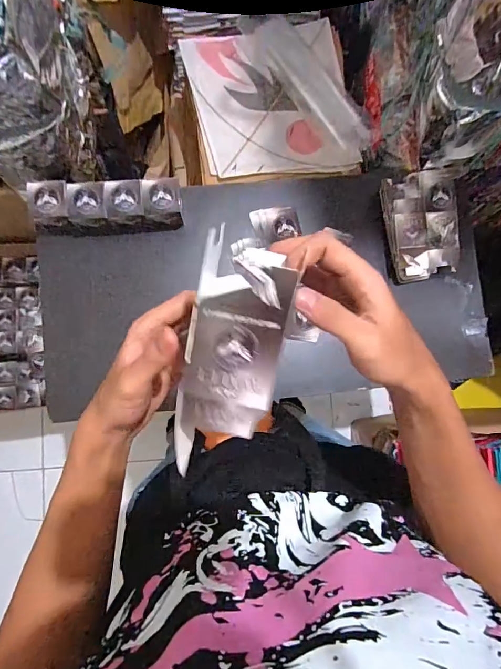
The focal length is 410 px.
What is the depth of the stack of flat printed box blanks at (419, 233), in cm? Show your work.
Opposite edges: (421, 171), (420, 281)
Real span ≈ 19.6 cm
Apparent span = sqrt((421 - 420)^2 + (281 - 171)^2) = 110 px
Distance from the camera = focal length * real span / apparent span = 410 * 19.6 / 110 = 73.1 cm
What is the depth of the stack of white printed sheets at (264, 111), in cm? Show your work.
Opposite edges: (254, 33), (286, 173)
Real span ≈ 31.6 cm
Apparent span = sqrt((286 - 254)^2 + (173 - 33)^2) = 144 px
Distance from the camera = focal length * real span / apparent span = 410 * 31.6 / 144 = 90.0 cm
